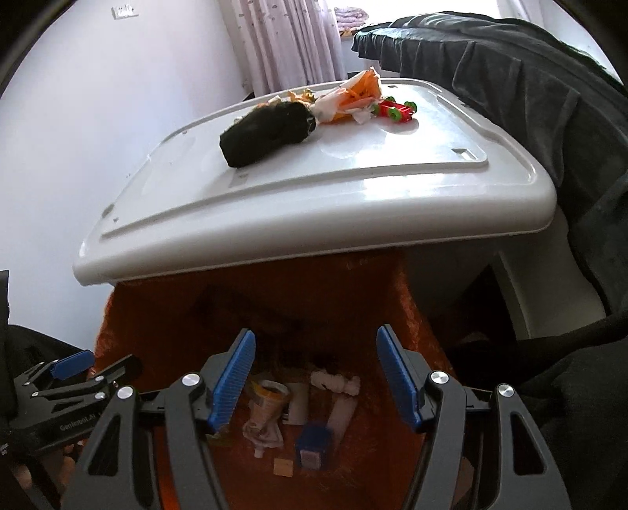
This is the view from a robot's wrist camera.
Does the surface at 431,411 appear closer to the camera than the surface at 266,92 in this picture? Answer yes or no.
yes
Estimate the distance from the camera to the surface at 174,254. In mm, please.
179 millimetres
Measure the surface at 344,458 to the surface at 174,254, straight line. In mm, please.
394 millimetres
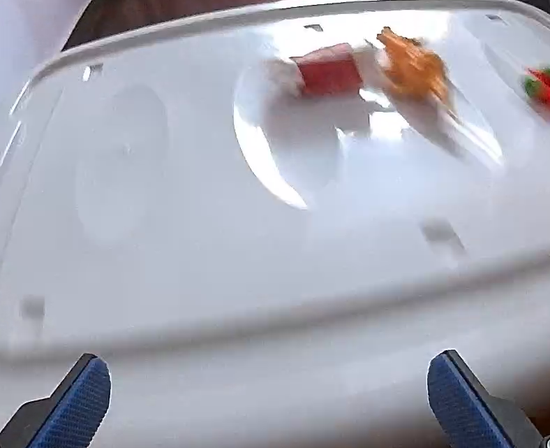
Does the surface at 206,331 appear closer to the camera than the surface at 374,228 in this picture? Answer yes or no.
yes
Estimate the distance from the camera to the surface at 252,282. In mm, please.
218 millimetres
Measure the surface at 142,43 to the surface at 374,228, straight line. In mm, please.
347 millimetres
